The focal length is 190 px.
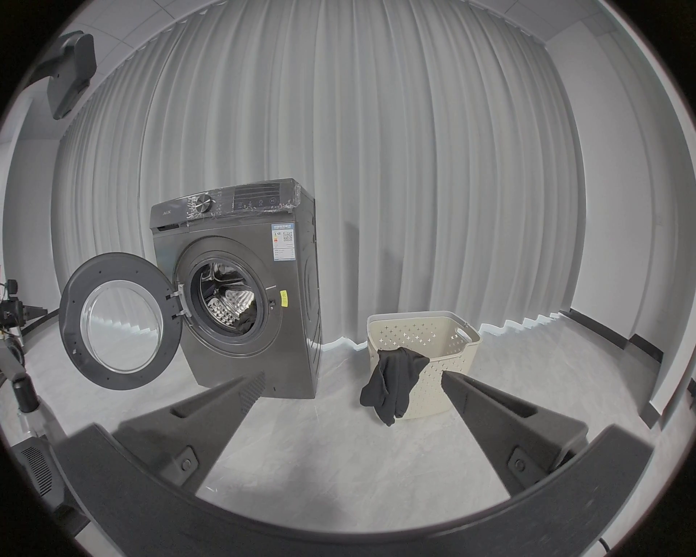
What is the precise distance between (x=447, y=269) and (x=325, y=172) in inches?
33.43

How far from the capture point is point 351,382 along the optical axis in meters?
0.84

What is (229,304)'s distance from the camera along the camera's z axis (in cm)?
89.3

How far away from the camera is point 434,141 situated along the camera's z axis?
798mm

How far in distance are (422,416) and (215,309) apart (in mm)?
1061

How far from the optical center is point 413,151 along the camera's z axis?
0.81 meters

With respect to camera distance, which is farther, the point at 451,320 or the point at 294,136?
the point at 294,136

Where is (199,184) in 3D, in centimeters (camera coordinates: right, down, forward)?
(-91.0, -57.4, 88.0)

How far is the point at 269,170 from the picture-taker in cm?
92.8

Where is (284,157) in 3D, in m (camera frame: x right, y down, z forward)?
(-0.333, -0.632, 0.851)

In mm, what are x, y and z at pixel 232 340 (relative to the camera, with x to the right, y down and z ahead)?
(-445, 237, 628)

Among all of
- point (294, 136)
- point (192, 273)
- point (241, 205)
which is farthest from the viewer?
point (294, 136)

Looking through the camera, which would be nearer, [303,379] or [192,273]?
[192,273]

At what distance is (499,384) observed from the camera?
690mm

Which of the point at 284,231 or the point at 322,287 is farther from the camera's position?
the point at 322,287

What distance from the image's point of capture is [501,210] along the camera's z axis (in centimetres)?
89.1

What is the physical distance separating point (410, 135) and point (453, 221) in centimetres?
51.1

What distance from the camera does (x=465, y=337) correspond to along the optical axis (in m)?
0.64

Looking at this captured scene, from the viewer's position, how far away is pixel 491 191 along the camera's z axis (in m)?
0.87

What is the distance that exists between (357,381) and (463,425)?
509 mm

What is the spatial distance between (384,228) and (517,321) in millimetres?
1265

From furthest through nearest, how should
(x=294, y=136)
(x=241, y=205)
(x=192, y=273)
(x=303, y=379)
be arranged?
(x=294, y=136)
(x=303, y=379)
(x=192, y=273)
(x=241, y=205)

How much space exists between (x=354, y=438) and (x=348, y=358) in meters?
0.47
